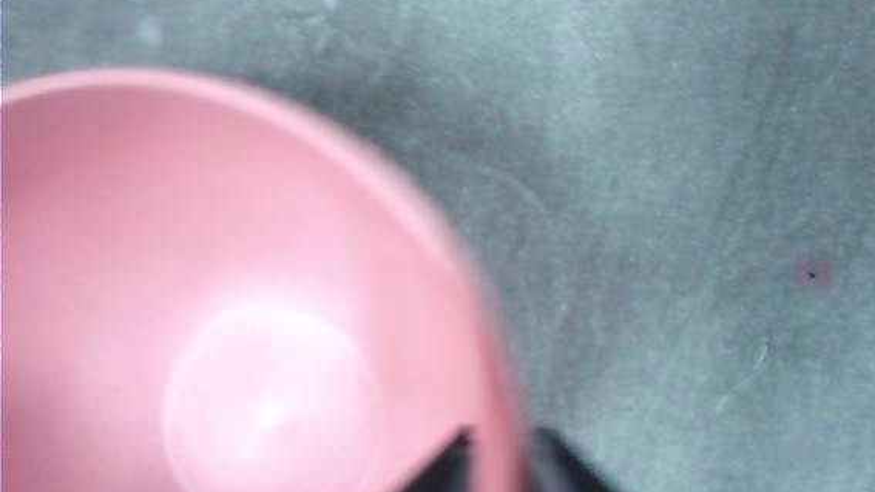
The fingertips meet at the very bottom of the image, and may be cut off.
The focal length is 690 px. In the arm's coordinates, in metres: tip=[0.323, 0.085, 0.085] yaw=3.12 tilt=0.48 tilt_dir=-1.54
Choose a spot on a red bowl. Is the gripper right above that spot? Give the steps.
Red bowl: at (252, 332)
Where the gripper would land: (512, 466)
Gap right in the picture ≈ -0.071 m
Gap up in the picture ≈ 0.028 m
Picture right, in the arm's axes = (cos(yaw), sin(yaw)) = (cos(3.12), sin(3.12)) = (-1.000, 0.022)
Picture up, in the arm's axes = (-sin(yaw), cos(yaw)) = (-0.022, -1.000)
Move = gap right · picture right + gap up · picture up = -0.071 · (-1.000, 0.022) + 0.028 · (-0.022, -1.000) = (0.070, -0.030) m
Target = tip + move = (0.323, 0.085) + (0.070, -0.030) = (0.393, 0.055) m
Distance to move = √(0.070² + (-0.030)²) = 0.076 m
Lined up (within 0.02 m)? 0.076 ≥ 0.02, so no
